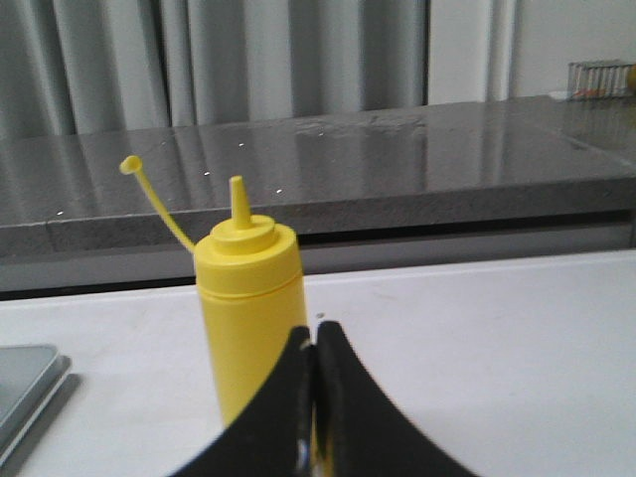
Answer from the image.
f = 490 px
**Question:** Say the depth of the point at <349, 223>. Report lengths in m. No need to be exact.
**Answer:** 0.58 m

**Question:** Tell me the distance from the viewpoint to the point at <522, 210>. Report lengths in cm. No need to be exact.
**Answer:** 57 cm

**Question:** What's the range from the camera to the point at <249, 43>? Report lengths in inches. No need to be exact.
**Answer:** 44 in

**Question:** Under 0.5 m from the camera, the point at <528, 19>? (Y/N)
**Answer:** N

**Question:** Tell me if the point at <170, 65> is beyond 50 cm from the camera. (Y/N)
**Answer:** Y

